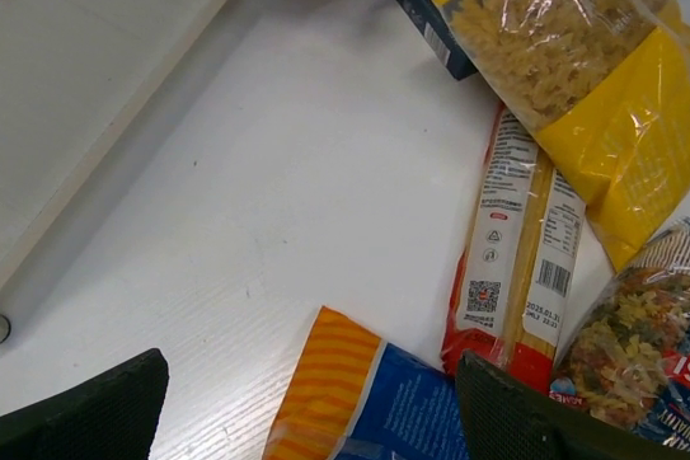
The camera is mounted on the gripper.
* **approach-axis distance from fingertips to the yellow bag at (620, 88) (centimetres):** 24.1
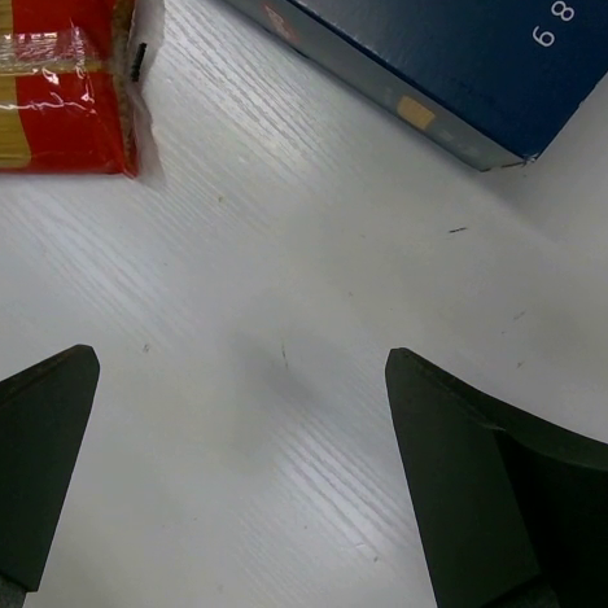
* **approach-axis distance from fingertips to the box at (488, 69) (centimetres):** 5.9
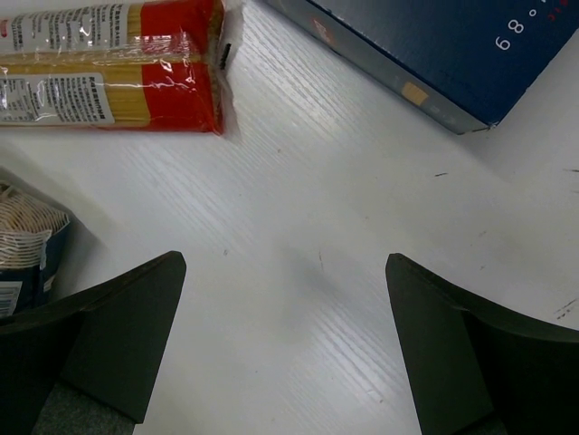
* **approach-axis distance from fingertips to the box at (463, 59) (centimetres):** 6.3
